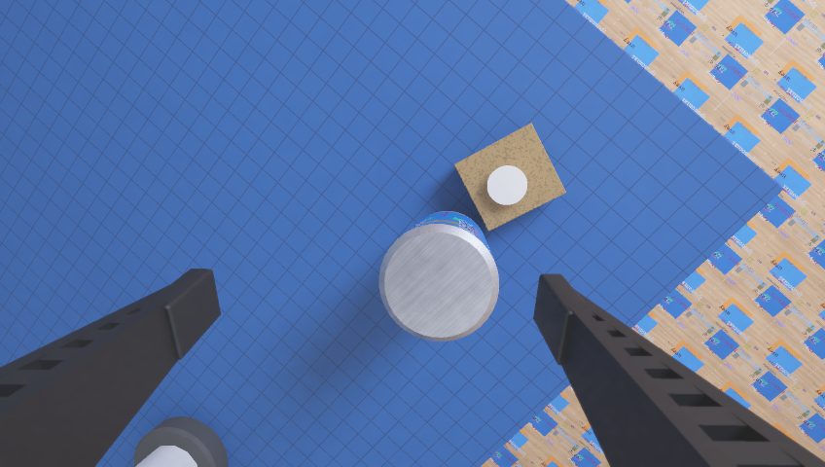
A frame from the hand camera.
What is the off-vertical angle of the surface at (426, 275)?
90 degrees
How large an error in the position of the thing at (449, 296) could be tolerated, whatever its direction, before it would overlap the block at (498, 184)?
0.5 centimetres
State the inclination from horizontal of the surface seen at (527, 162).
0 degrees
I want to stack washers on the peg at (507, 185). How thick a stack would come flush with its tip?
0.7 centimetres
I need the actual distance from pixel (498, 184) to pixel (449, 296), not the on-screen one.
11.3 centimetres
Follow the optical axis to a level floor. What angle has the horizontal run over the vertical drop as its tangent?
10 degrees
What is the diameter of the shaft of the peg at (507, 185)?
2.9 centimetres
